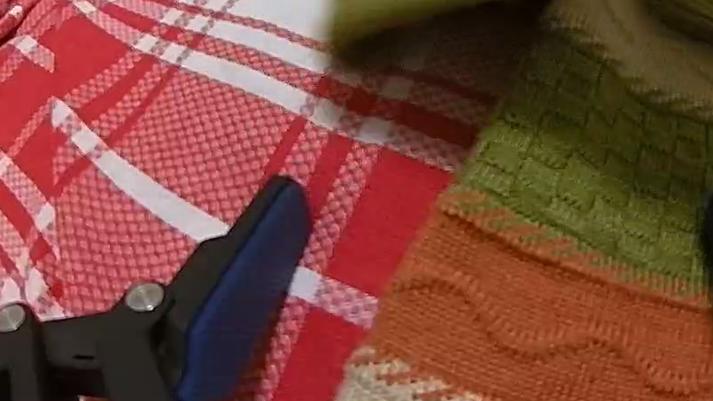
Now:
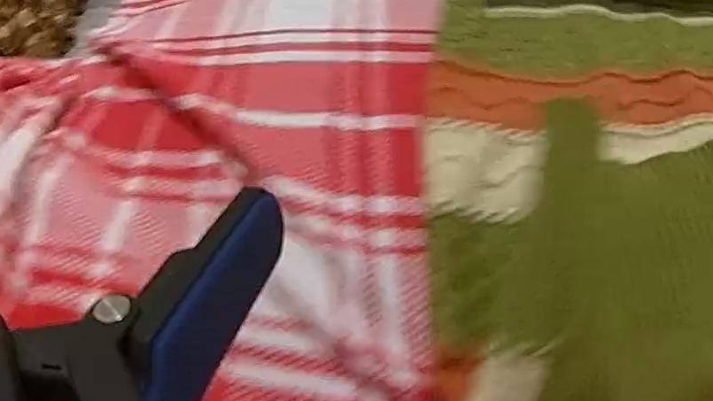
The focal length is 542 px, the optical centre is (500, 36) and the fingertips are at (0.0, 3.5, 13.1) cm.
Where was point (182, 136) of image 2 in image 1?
[49, 153]
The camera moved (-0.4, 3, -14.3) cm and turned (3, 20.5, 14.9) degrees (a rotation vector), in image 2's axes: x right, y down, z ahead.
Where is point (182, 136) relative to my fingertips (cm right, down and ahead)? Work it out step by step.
Match in image 1: (49, 153)
Lens distortion: too large to triangulate
Depth ≈ 19.8 cm
Right of the camera ≈ -13.4 cm
Down from the camera ≈ 4.2 cm
Offset = (right, down, depth) - fingertips = (-13.4, 4.2, 19.8) - (0.0, 3.5, 13.1) = (-13.4, 0.7, 6.7) cm
Between the fingers? no
